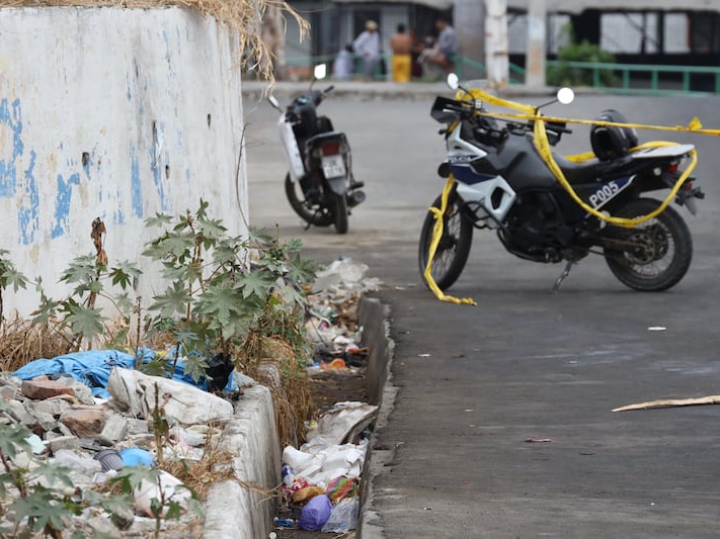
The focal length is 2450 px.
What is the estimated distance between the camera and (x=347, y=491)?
10126 mm

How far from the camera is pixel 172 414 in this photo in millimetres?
9157

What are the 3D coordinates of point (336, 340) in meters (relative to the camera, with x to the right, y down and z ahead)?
(-0.16, 0.47, 16.38)

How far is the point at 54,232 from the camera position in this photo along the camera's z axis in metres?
11.0

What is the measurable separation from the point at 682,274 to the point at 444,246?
178 centimetres

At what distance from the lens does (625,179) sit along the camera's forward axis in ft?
51.9

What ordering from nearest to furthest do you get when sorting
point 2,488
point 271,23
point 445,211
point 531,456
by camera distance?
1. point 2,488
2. point 531,456
3. point 445,211
4. point 271,23

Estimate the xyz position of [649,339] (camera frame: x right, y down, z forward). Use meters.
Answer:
(1.64, 0.40, 13.88)

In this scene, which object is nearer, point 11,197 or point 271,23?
point 11,197

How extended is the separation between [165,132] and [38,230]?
60.9 inches

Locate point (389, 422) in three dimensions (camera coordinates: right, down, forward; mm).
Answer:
(128, 668, 10698)

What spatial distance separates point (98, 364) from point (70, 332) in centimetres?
89

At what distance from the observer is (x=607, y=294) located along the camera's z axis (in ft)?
54.5

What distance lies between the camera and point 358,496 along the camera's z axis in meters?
9.62

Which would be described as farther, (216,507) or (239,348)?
(239,348)

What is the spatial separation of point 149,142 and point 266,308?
53.2 inches

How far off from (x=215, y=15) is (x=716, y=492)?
5.74 m

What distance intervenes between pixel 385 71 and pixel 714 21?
27.2 ft

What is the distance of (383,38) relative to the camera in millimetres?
63031

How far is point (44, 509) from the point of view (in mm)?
6314

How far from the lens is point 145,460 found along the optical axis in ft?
27.1

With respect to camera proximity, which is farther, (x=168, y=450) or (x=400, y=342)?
(x=400, y=342)

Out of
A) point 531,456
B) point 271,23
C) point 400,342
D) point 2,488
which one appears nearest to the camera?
point 2,488
